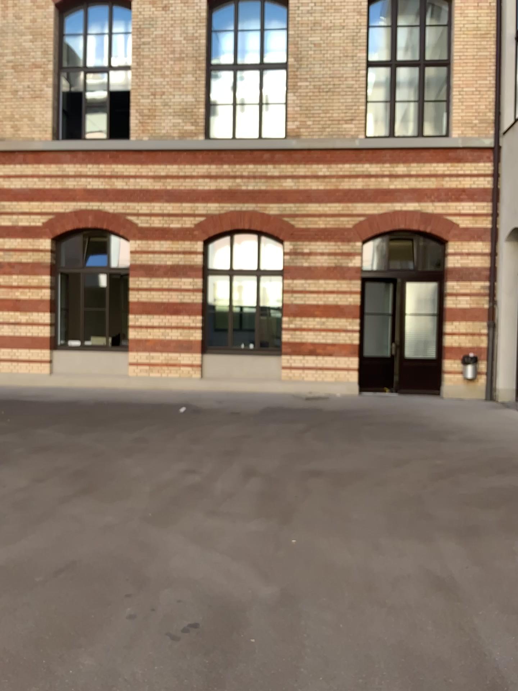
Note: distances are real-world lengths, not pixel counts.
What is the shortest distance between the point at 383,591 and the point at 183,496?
2.13 metres

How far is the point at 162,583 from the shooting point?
316cm

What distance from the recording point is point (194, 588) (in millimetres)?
3100

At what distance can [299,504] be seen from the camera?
15.0 feet

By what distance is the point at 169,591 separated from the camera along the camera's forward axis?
307 centimetres

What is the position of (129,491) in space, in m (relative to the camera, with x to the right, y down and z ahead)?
(-1.11, 1.25, 4.90)

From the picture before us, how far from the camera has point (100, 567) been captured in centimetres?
339

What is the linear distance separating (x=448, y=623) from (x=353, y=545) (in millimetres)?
1026

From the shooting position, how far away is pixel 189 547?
3.68 meters

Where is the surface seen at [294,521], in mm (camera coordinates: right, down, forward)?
(246, 1287, 4203)

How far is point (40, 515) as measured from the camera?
14.2 feet

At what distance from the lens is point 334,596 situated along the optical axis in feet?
9.90

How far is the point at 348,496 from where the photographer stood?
4.76 metres

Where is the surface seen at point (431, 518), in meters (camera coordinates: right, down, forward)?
(1.26, 1.28, 4.25)

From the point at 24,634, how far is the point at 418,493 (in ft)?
10.6
